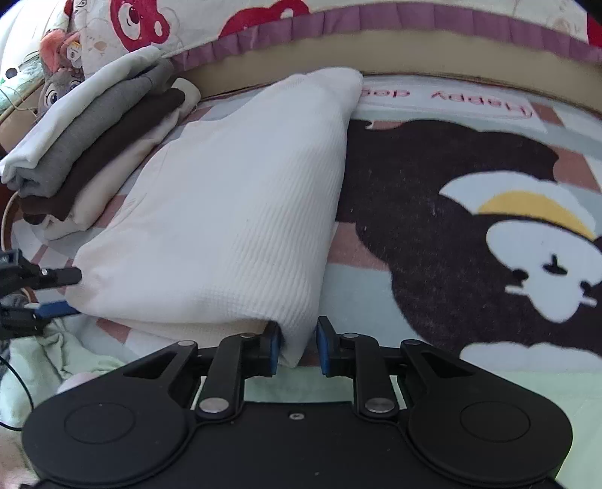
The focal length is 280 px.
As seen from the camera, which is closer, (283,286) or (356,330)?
(283,286)

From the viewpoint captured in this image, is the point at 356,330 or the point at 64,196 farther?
the point at 64,196

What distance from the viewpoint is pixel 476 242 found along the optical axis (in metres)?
0.17

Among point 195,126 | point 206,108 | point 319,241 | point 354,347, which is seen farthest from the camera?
point 206,108

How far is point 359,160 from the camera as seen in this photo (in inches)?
10.21

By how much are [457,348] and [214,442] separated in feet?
0.49

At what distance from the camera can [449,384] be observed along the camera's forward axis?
59 millimetres

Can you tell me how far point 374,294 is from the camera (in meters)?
0.18

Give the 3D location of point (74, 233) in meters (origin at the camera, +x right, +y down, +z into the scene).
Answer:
(-0.402, -0.048, 0.395)

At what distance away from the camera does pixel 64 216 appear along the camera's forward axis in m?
0.31

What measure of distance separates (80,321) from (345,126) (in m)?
0.36

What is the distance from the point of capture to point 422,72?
1.162 feet

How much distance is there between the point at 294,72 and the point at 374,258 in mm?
437

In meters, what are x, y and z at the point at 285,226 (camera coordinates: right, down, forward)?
(-0.005, -0.017, 0.145)

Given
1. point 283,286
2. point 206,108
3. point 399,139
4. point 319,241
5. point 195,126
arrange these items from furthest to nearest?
point 206,108 > point 195,126 > point 399,139 > point 319,241 > point 283,286

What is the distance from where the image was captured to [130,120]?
379 mm

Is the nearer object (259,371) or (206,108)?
(259,371)

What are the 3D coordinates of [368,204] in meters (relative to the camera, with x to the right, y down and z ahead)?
(0.061, -0.045, 0.223)

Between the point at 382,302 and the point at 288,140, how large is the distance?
14.8 cm

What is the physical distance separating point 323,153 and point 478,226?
13.3 cm

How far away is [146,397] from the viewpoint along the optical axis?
5.4 cm

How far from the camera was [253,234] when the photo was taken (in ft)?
0.46

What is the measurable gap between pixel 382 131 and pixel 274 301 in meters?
0.25
